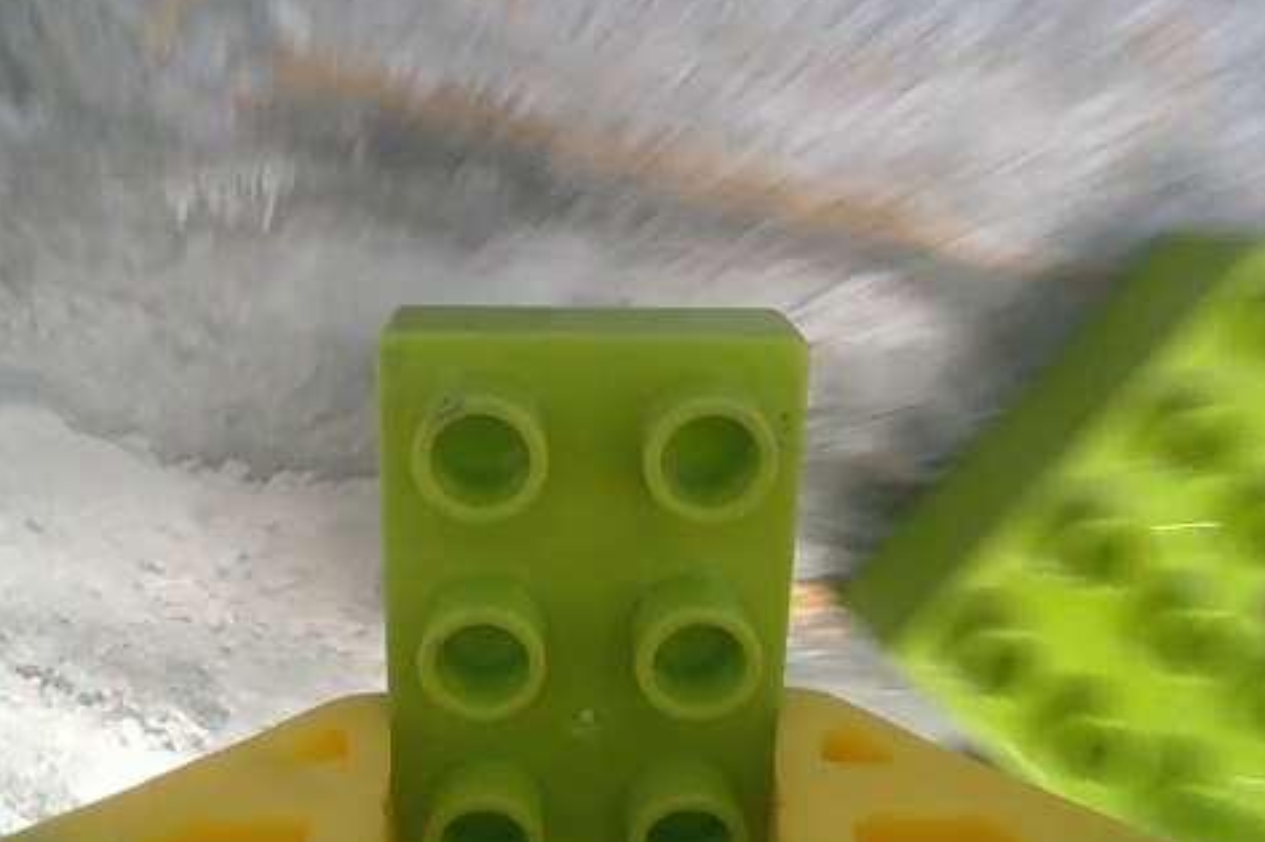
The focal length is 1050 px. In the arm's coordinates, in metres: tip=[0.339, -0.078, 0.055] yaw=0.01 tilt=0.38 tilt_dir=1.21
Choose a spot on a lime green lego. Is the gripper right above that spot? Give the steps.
Lime green lego: pixel (592, 581)
Where the gripper would land: (578, 762)
Gap right in the image ≈ -0.001 m
Gap up in the image ≈ 0.020 m
Image right, in the arm's axes = (cos(yaw), sin(yaw)) = (cos(0.01), sin(0.01)) = (1.000, 0.010)
Image up, in the arm's axes = (-sin(yaw), cos(yaw)) = (-0.010, 1.000)
Move = gap right * image right + gap up * image up = -0.001 * (1.000, 0.010) + 0.020 * (-0.010, 1.000) = (-0.001, 0.020) m
New position = tip + move = (0.339, -0.078) + (-0.001, 0.020) = (0.338, -0.058) m
Length of the move = sqrt((-0.001)^2 + 0.020^2) = 0.02002 m
Lined up (within 0.02 m)? 0.02002 >= 0.02, so no
